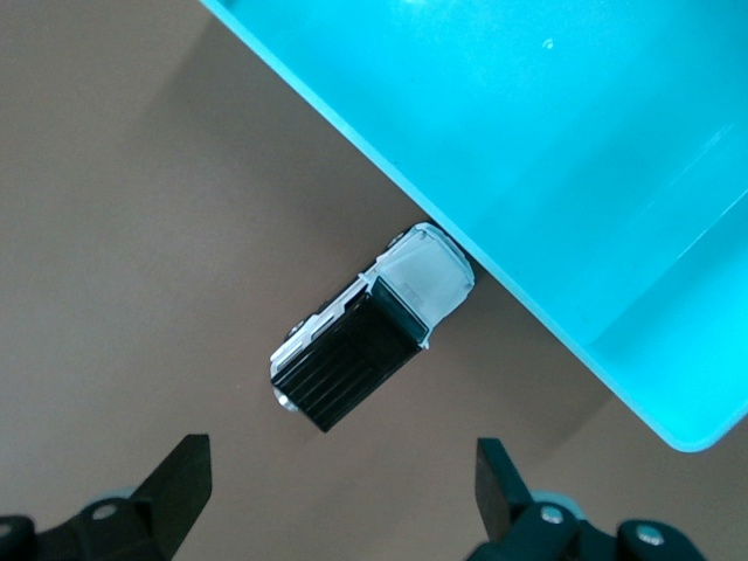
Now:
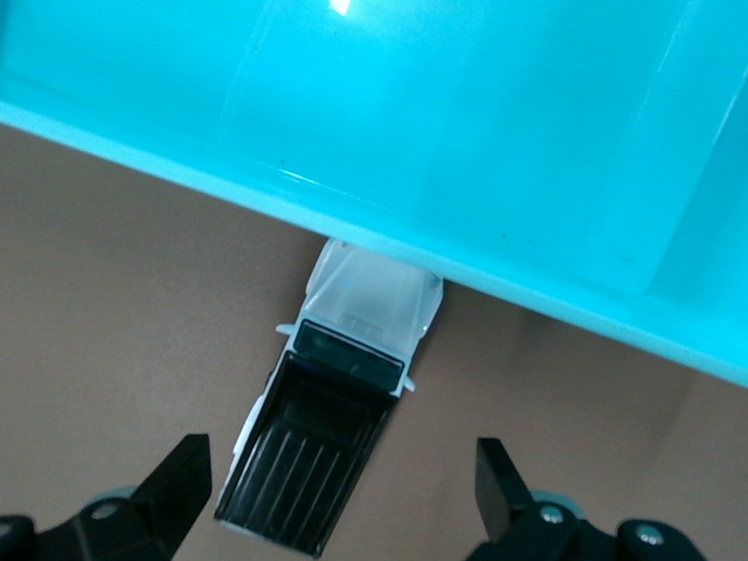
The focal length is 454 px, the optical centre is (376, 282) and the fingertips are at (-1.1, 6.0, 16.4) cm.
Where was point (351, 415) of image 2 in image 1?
[390, 348]
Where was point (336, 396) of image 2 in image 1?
[386, 332]
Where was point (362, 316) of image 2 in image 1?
[415, 289]
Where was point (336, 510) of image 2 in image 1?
[352, 404]
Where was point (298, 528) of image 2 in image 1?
[324, 407]
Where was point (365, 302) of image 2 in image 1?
[420, 280]
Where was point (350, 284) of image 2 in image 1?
[416, 265]
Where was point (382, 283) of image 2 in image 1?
[436, 273]
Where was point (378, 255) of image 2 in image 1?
[442, 253]
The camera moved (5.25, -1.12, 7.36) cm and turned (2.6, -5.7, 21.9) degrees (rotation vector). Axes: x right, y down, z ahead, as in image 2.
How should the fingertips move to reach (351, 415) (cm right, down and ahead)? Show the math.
Same point in image 1: (390, 348)
Lens distortion: small
With the camera's turn undone = (390, 348) rotated by (-2.6, 5.7, -21.9) degrees = (463, 351)
Shift in x = 463 - 351 = 112 px
Pixels from centre = 463 - 376 = 87 px
Depth = (focal length * move right - pixels from centre * move ahead) / shift = (454 * 5.25 - 87 * 7.36) / 112 = (2383.5 - 640.32) / 112 = 1743.18 / 112 = 15.6 cm
Right of the camera = (x - centre x) * depth / focal length = (351 - 376) * 15.6 / 454 = -0.9 cm
Down from the camera = (y - centre y) * depth / focal length = (415 - 282) * 15.6 / 454 = 4.6 cm
Offset = (right, down, depth) - fingertips = (-0.9, 4.6, 15.6) - (-1.1, 6.0, 16.4) = (0.2, -1.4, -0.8) cm
Is that point where the fingertips would close? maybe
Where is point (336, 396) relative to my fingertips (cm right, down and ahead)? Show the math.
Same point in image 1: (386, 332)
Lens distortion: small
With the camera's turn undone = (386, 332) rotated by (-2.6, 5.7, -21.9) degrees = (453, 337)
Shift in x = 453 - 336 = 117 px
Pixels from centre = 453 - 376 = 77 px
Depth = (focal length * move right - pixels from centre * move ahead) / shift = (454 * 5.25 - 77 * 7.36) / 117 = (2383.5 - 566.72) / 117 = 1816.78 / 117 = 15.5 cm
Right of the camera = (x - centre x) * depth / focal length = (336 - 376) * 15.5 / 454 = -1.4 cm
Down from the camera = (y - centre y) * depth / focal length = (396 - 282) * 15.5 / 454 = 3.9 cm
Offset = (right, down, depth) - fingertips = (-1.4, 3.9, 15.5) - (-1.1, 6.0, 16.4) = (-0.3, -2.1, -0.9) cm
Is that point where the fingertips would close? no
